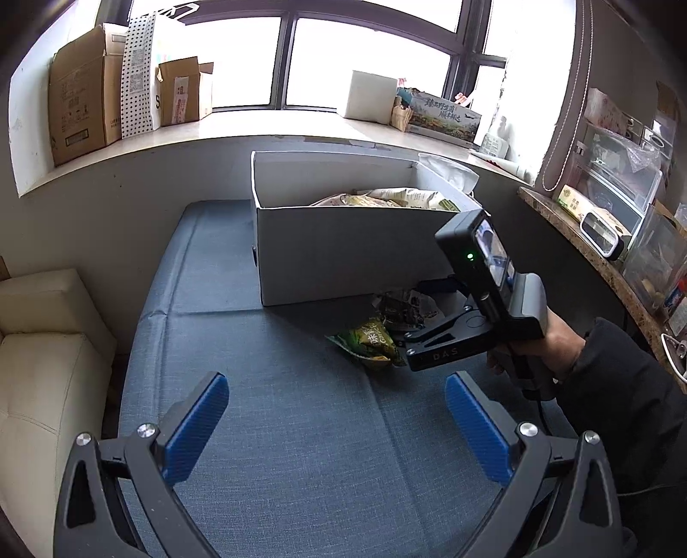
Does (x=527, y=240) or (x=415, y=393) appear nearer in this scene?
(x=415, y=393)

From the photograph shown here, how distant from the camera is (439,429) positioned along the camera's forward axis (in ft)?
0.70

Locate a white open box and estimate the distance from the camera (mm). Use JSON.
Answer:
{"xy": [343, 253], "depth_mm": 268}

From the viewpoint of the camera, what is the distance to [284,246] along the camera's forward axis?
0.24m

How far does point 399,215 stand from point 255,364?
204 mm

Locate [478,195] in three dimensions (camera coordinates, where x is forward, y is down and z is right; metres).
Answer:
(0.595, -0.270, 0.371)

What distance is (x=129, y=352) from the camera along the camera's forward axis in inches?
27.05

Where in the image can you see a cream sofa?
(38, 365)

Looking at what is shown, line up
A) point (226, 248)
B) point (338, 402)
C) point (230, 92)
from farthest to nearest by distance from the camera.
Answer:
1. point (230, 92)
2. point (226, 248)
3. point (338, 402)

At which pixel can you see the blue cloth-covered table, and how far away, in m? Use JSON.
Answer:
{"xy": [279, 429], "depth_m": 0.198}

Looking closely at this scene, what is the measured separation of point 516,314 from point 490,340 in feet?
0.10

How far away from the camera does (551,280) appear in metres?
1.03

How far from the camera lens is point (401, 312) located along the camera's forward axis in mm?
299

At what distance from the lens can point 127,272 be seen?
1.652ft

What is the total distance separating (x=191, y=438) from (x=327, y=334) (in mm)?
210

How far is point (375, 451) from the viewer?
0.639ft

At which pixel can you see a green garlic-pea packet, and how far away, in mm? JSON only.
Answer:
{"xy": [369, 341], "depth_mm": 239}

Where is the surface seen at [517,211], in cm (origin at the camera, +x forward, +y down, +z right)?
(65.6, -26.8, 55.6)

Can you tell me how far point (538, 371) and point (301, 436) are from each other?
0.23 m

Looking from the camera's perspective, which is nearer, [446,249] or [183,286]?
[446,249]

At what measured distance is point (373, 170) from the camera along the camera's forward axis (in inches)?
16.34
